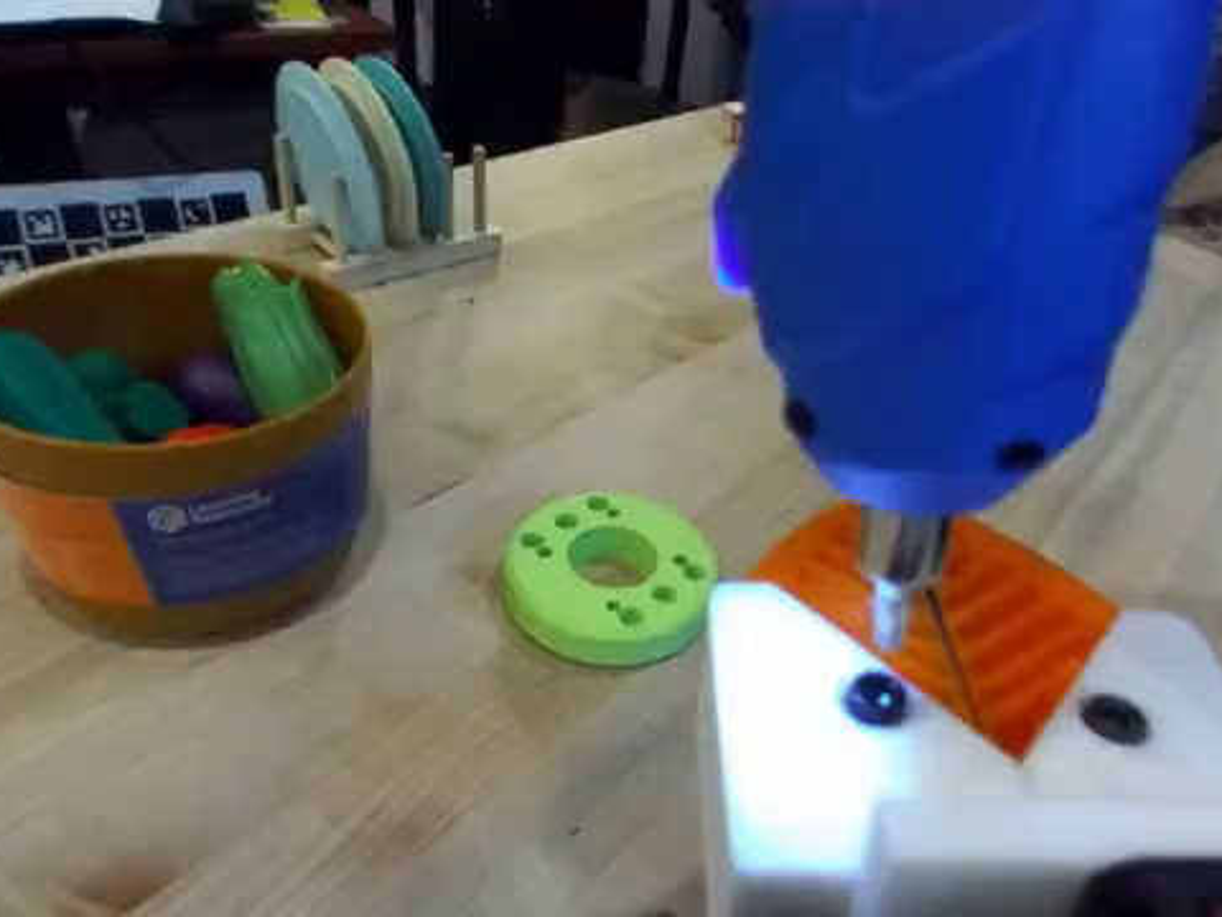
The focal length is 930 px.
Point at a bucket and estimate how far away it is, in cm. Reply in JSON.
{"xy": [187, 536], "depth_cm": 30.6}
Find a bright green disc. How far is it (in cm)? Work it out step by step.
Pixel: (607, 559)
Endpoints: (502, 580), (714, 580)
Span in the image = 714 - 502 = 212 px
Actual span ≈ 8.6 cm
Depth = focal length × actual span / span in the image = 930 × 8.6 / 212 = 37.7 cm
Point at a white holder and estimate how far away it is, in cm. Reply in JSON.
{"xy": [357, 268], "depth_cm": 57.7}
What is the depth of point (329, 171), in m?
0.547
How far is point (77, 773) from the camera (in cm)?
29.9
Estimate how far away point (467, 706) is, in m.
0.339
